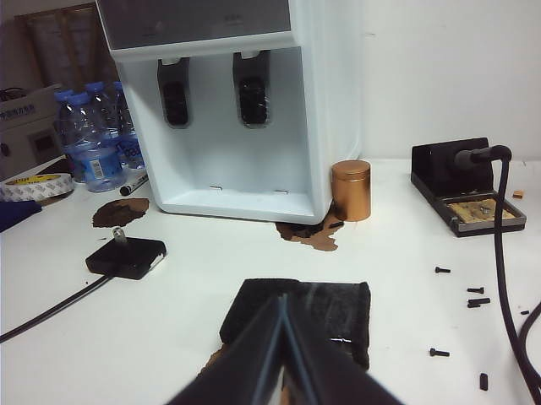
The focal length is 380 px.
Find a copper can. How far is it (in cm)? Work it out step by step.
Position in the image: (350, 181)
Opposite edges: (350, 160), (351, 220)
Span in the image = √((351 - 350)² + (220 - 160)²) = 60 px
Physical span ≈ 7.4 cm
Depth = focal length · physical span / span in the image = 380 · 7.4 / 60 = 46.9 cm
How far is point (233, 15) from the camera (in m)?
0.373
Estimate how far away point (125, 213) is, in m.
0.570
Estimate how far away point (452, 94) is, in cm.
59.8
